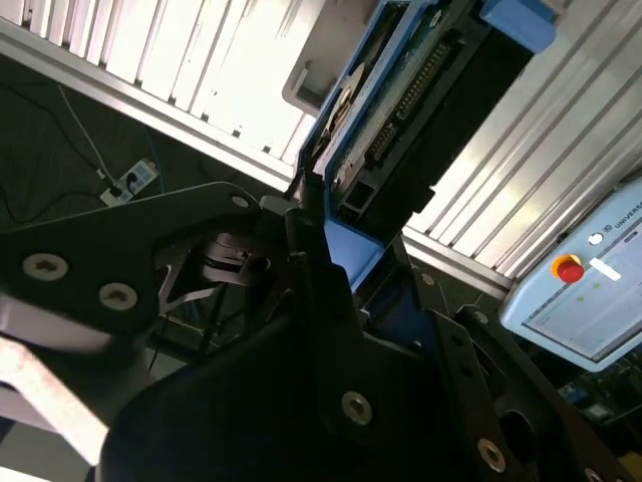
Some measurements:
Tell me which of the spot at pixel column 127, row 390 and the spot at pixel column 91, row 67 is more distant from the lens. the spot at pixel column 91, row 67
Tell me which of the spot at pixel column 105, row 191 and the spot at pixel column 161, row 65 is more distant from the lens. the spot at pixel column 105, row 191
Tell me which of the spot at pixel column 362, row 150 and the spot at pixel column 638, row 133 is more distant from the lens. the spot at pixel column 638, row 133
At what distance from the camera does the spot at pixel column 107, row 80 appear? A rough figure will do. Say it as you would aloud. forty-four centimetres
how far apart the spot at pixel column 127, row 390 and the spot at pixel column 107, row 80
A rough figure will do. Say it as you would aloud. forty-seven centimetres
